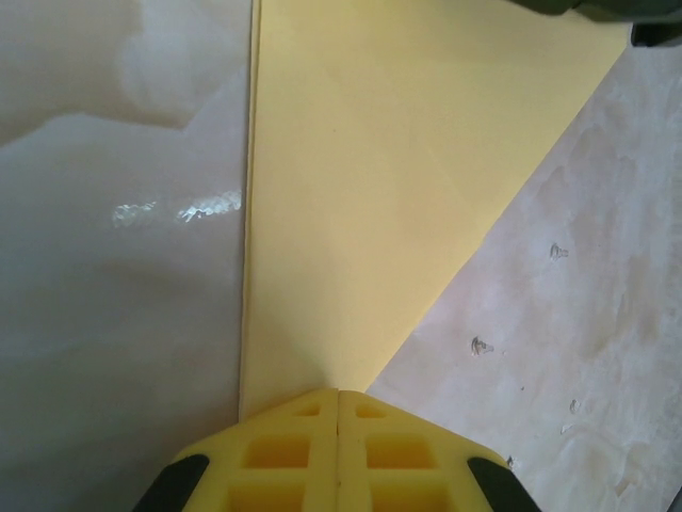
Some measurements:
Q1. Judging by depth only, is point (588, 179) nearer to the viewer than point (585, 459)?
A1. Yep.

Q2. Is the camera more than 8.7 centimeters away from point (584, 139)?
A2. Yep.

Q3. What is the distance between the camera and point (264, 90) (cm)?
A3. 7.8

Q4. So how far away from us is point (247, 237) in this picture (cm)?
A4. 7.9

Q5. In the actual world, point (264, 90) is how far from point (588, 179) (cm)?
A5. 14.1

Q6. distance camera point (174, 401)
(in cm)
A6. 7.5

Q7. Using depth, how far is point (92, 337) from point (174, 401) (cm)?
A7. 1.8

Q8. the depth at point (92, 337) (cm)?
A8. 6.6

